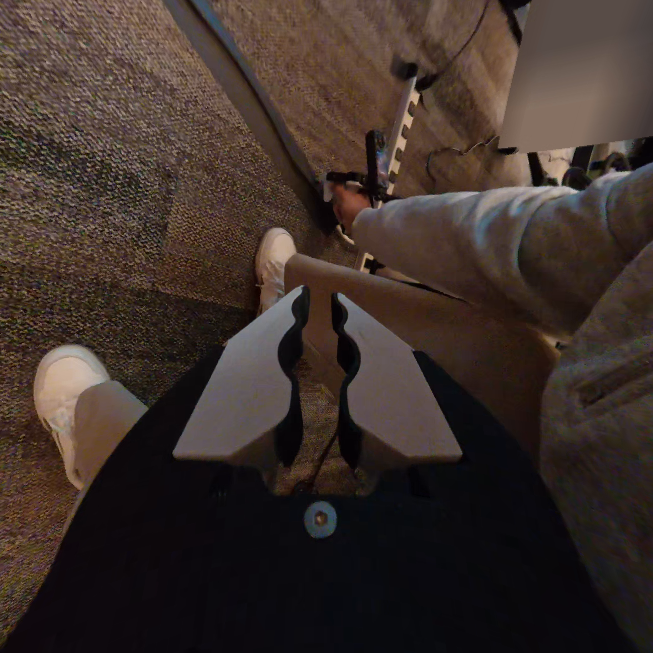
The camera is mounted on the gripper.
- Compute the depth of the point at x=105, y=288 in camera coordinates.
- 51.3 cm
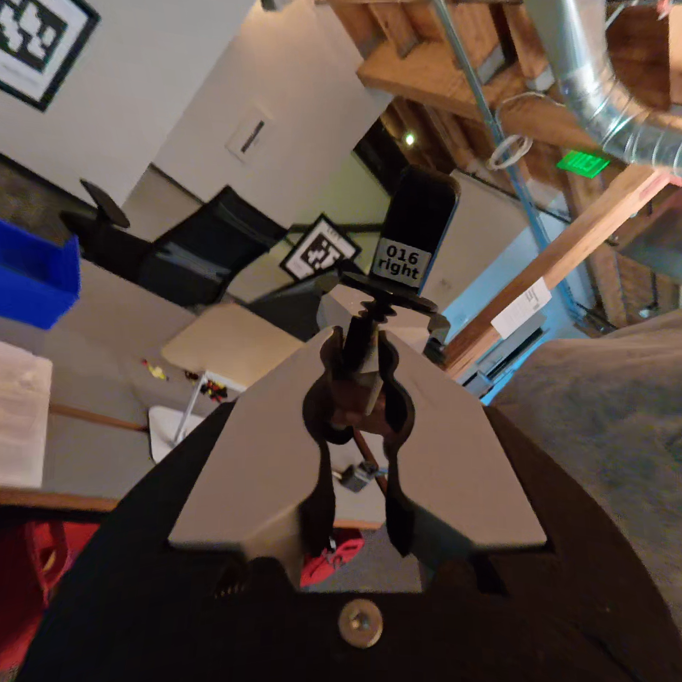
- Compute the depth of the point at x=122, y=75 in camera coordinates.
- 272.2 cm
